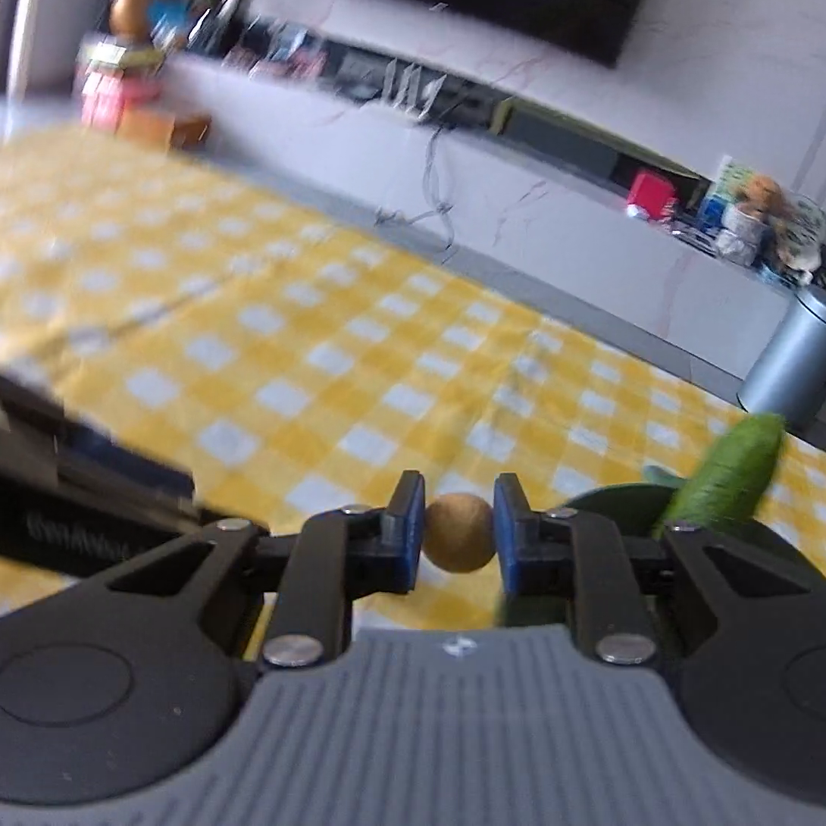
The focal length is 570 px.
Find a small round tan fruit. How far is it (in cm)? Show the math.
Location: (458, 542)
Opposite edges: (459, 493), (459, 574)
Span in the image = 574 - 493 = 81 px
True span ≈ 2.0 cm
Depth = focal length × true span / span in the image = 570 × 2.0 / 81 = 14.1 cm
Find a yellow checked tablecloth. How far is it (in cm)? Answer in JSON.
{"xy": [287, 355], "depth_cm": 38.1}
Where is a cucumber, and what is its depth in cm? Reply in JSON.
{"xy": [727, 464], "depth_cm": 22.9}
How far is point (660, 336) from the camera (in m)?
1.71
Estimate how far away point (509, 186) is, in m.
1.67
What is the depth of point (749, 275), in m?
1.56
